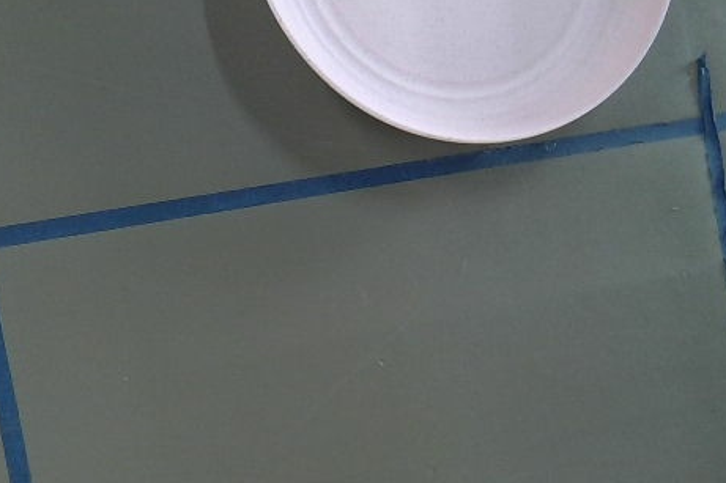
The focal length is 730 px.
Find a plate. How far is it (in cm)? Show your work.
Pixel: (462, 54)
Edges: (303, 55), (643, 55)
Size in pixels = 643 - 303 = 340 px
Real size: about 17.9 cm
Distance from the camera = focal length * real size / size in pixels = 730 * 17.9 / 340 = 38.4 cm
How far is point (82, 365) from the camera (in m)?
0.37
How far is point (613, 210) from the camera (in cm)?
41.1
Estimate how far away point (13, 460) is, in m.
0.37
